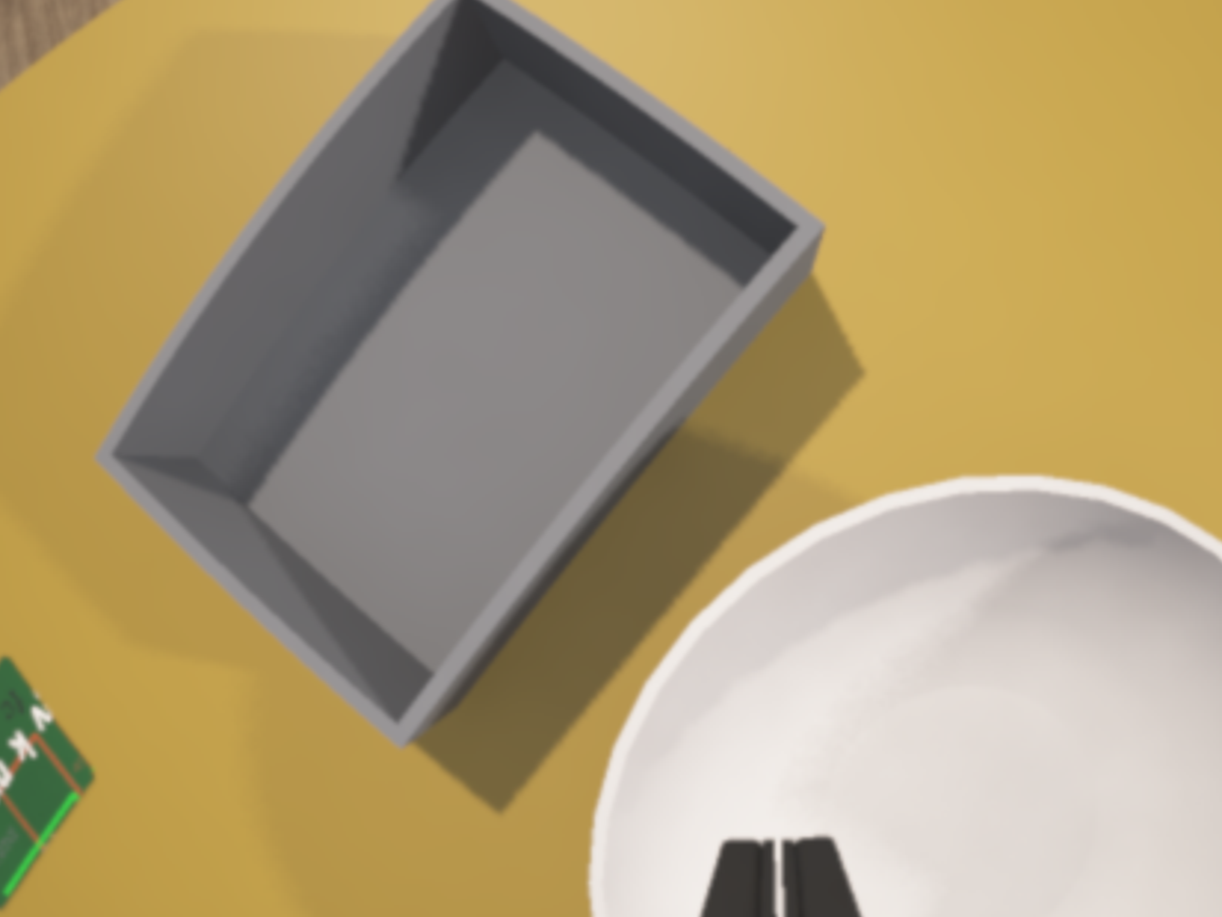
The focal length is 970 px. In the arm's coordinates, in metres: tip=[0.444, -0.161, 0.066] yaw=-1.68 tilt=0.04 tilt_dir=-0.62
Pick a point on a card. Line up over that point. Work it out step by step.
Card: pixel (4, 785)
Spot straight below the gripper: (765, 712)
Error right in the picture ≈ -0.262 m
Error up in the picture ≈ -0.028 m
Picture right, in the arm's axes = (cos(yaw), sin(yaw)) = (cos(-1.68), sin(-1.68)) = (-0.109, -0.994)
Picture up, in the arm's axes = (-sin(yaw), cos(yaw)) = (0.994, -0.109)
Move = error right × picture right + error up × picture up = -0.262 × (-0.109, -0.994) + (-0.028) × (0.994, -0.109) = (0.001, 0.263) m
Target = tip + move = (0.444, -0.161) + (0.001, 0.263) = (0.445, 0.102) m
Length of the move = √(0.001² + 0.263²) = 0.263 m
Lined up before the move (within 0.02 m)? 0.263 ≥ 0.02, so no
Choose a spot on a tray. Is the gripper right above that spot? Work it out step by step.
Tray: pixel (451, 350)
Spot straight below the gripper: (765, 712)
Error right in the picture ≈ -0.079 m
Error up in the picture ≈ 0.098 m
Picture right, in the arm's axes = (cos(yaw), sin(yaw)) = (cos(-1.68), sin(-1.68)) = (-0.109, -0.994)
Picture up, in the arm's axes = (-sin(yaw), cos(yaw)) = (0.994, -0.109)
Move = error right × picture right + error up × picture up = -0.079 × (-0.109, -0.994) + 0.098 × (0.994, -0.109) = (0.106, 0.068) m
Target = tip + move = (0.444, -0.161) + (0.106, 0.068) = (0.550, -0.093) m
Length of the move = √(0.106² + 0.068²) = 0.126 m
Lined up (within 0.02 m)? 0.126 ≥ 0.02, so no
